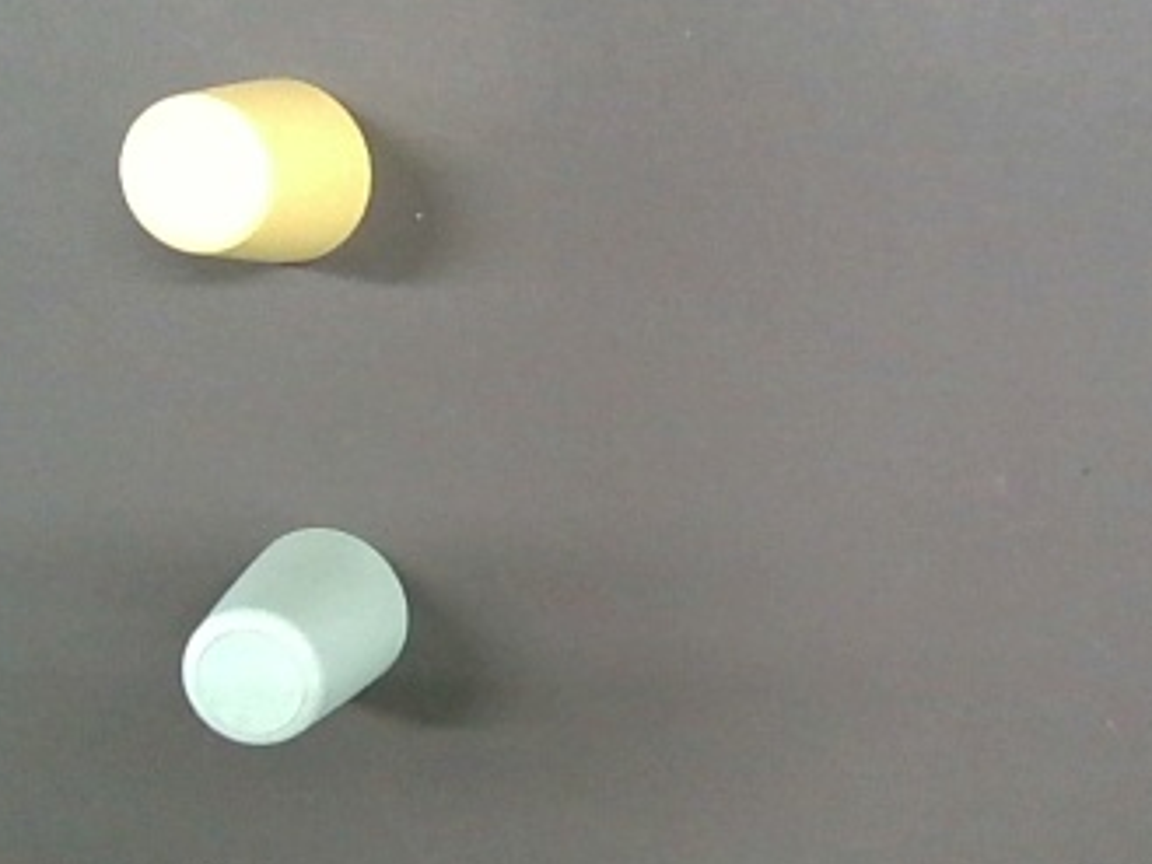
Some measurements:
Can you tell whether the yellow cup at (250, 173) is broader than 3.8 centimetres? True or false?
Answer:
True
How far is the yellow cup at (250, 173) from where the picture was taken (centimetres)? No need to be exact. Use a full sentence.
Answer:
Along the camera's viewing axis, the yellow cup at (250, 173) is 48 centimetres out.
